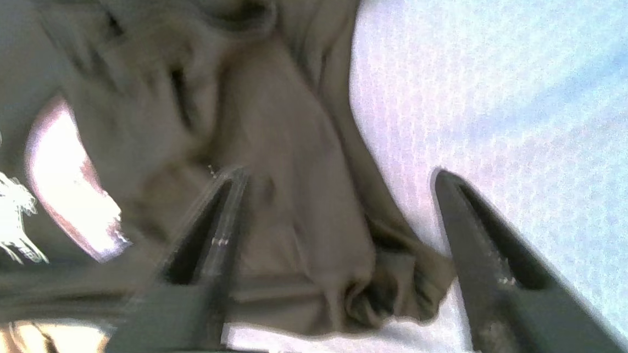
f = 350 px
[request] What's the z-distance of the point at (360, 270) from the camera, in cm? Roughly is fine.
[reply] Around 20 centimeters.
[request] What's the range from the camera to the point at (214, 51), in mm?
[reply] Around 199 millimeters.
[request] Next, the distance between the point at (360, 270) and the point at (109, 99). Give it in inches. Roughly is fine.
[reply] Around 7 inches.
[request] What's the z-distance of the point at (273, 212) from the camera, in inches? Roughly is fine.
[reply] Around 9 inches.
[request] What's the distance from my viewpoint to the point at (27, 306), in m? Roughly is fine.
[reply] Around 0.30 meters.
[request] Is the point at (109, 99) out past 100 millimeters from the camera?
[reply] Yes.
